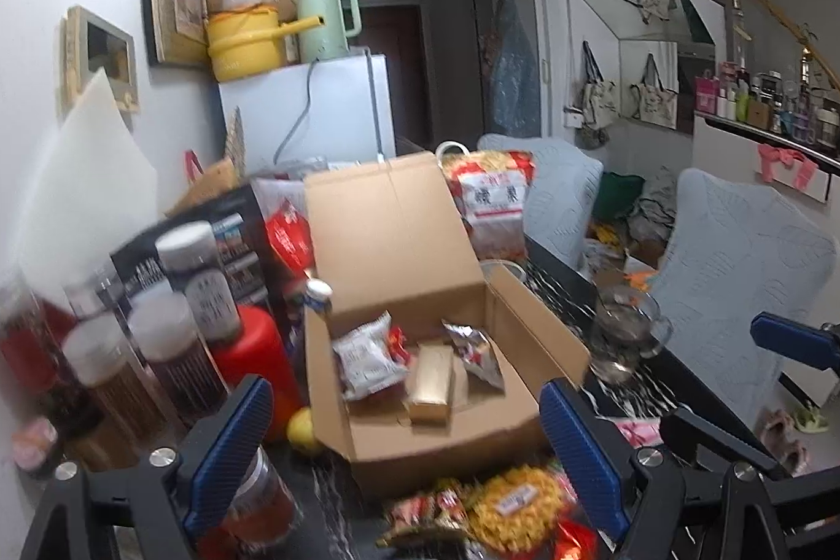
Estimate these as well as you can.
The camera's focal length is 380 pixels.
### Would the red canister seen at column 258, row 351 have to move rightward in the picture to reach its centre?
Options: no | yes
yes

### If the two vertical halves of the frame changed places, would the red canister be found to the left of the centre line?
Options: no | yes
no

